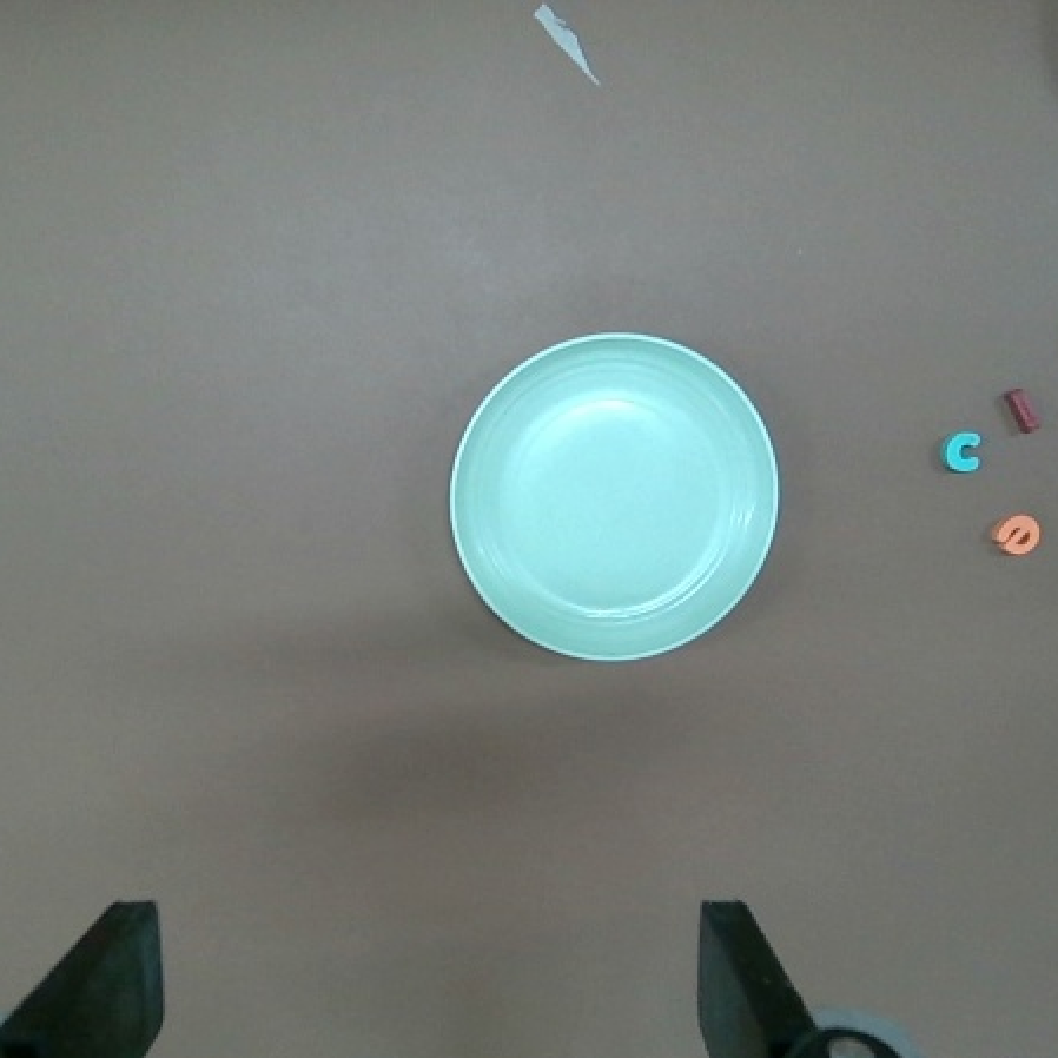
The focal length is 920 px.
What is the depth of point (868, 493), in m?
0.575
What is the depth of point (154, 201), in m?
0.538
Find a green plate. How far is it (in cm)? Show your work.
Location: (616, 460)
Opposite edges: (451, 496), (776, 496)
Size in the image = 776 - 451 = 325 px
Physical size ≈ 19.6 cm
Distance from the camera = focal length × physical size / size in the image = 920 × 19.6 / 325 = 55.5 cm
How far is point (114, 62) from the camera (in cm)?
52.4
